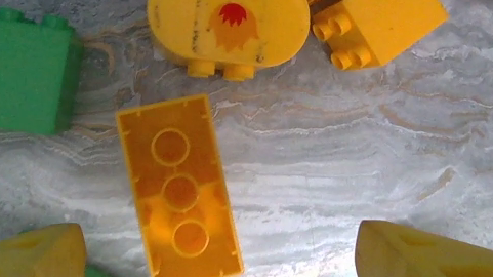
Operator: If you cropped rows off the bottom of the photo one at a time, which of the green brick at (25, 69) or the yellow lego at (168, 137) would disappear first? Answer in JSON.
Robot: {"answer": "the yellow lego"}
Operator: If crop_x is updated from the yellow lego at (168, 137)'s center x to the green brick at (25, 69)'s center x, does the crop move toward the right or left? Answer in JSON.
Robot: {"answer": "left"}
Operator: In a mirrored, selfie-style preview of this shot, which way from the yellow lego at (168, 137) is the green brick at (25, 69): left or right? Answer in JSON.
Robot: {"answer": "right"}
